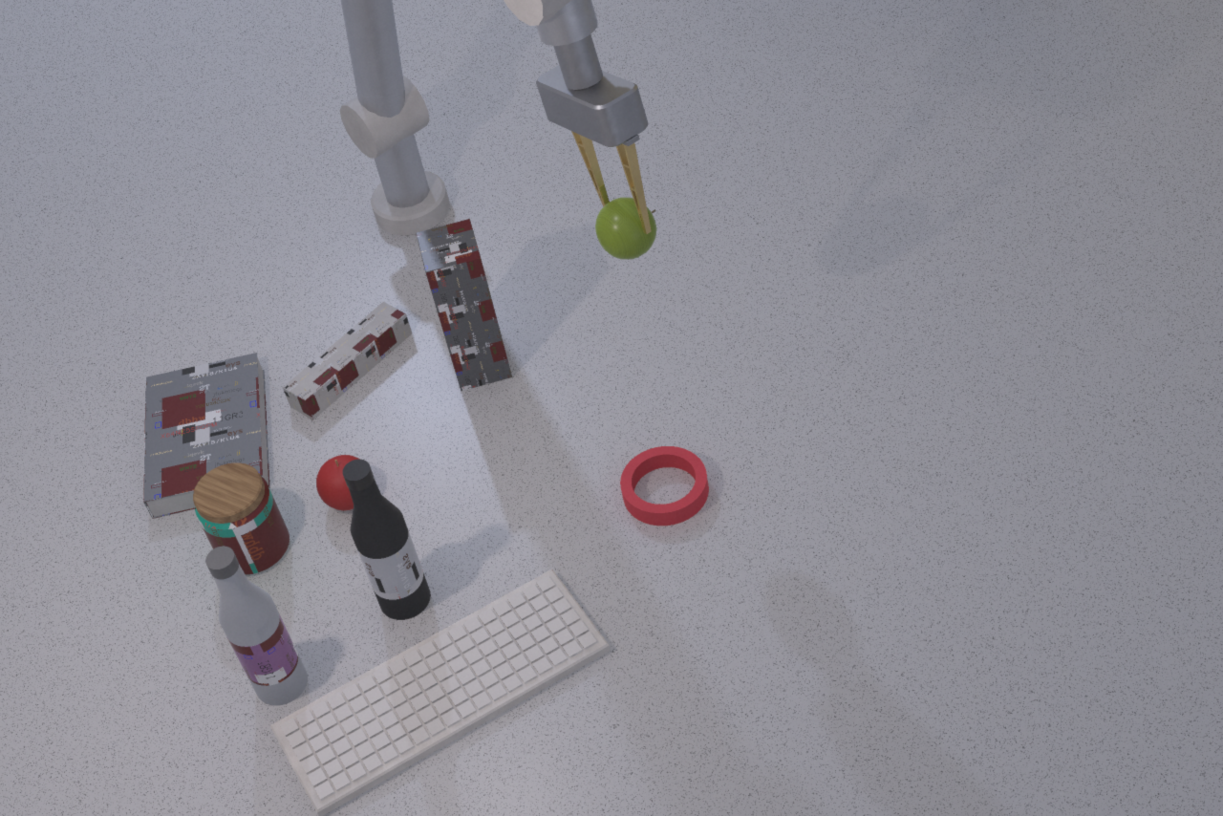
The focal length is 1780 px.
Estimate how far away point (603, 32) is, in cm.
273.2
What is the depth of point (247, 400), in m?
2.252
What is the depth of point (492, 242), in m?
2.442
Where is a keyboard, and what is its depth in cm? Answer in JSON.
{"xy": [437, 691], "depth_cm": 193.2}
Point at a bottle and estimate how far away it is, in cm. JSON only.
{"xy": [385, 547], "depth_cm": 192.9}
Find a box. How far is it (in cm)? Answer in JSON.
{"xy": [347, 360], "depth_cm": 226.9}
